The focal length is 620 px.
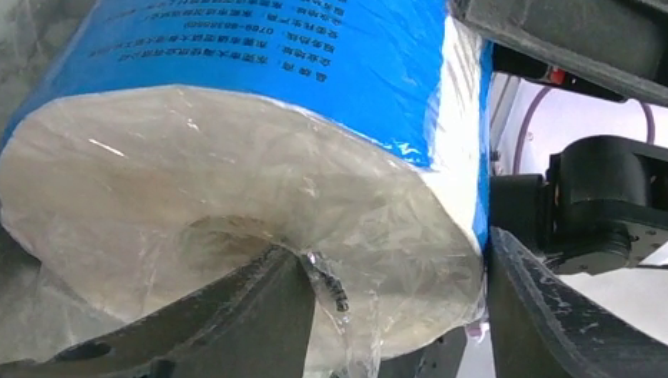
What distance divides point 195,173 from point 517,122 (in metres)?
0.601

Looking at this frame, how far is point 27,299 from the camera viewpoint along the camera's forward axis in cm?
17.4

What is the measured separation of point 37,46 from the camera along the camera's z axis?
0.179 m

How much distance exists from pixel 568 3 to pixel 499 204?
283 mm

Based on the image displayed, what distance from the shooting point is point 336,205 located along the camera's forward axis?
0.124 m

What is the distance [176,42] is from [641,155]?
360 mm

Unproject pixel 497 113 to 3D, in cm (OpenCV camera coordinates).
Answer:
(16.6, -7.6, 60.8)

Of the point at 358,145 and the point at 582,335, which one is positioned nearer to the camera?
the point at 582,335

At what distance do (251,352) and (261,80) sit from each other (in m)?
0.045

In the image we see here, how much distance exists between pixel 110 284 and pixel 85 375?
0.095 m

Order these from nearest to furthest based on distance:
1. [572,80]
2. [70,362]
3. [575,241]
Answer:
1. [70,362]
2. [572,80]
3. [575,241]

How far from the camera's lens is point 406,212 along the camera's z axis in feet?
0.403

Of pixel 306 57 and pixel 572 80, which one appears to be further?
pixel 572 80

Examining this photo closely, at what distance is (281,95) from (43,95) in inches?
1.79

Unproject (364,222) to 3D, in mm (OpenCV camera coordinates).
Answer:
(7, 7, 127)

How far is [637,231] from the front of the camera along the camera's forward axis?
0.369 m

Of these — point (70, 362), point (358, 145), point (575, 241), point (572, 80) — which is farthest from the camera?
point (575, 241)

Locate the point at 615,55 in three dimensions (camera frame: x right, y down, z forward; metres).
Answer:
(0.078, -0.037, 0.161)

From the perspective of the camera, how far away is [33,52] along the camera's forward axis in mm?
178

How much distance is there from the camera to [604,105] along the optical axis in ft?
2.218

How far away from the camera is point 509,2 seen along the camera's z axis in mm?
144

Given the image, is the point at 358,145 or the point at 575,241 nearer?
the point at 358,145

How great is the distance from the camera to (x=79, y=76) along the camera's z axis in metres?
0.120
